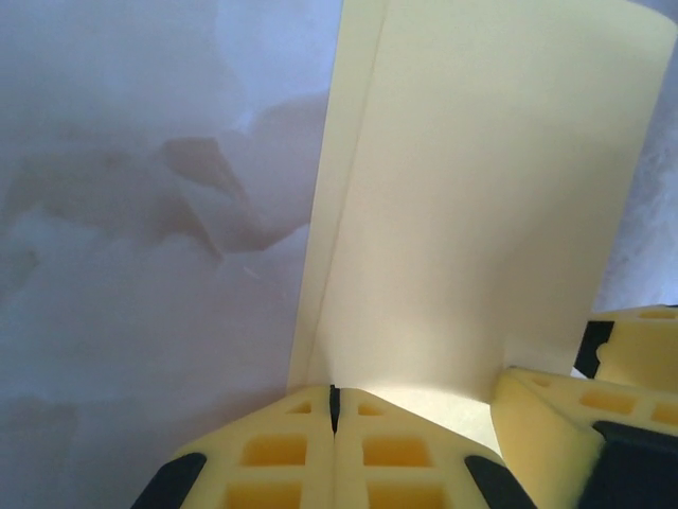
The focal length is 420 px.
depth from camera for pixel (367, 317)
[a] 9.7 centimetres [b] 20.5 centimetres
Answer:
[a] 9.7 centimetres
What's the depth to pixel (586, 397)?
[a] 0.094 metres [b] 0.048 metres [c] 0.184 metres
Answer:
[a] 0.094 metres
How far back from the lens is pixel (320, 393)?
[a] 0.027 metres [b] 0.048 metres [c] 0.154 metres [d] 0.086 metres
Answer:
[d] 0.086 metres
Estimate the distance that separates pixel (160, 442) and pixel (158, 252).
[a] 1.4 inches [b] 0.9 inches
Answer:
[a] 1.4 inches
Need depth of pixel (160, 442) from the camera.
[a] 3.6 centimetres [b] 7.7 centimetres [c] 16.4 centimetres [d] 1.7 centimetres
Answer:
[b] 7.7 centimetres
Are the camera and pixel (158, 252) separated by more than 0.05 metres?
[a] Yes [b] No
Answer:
[a] Yes
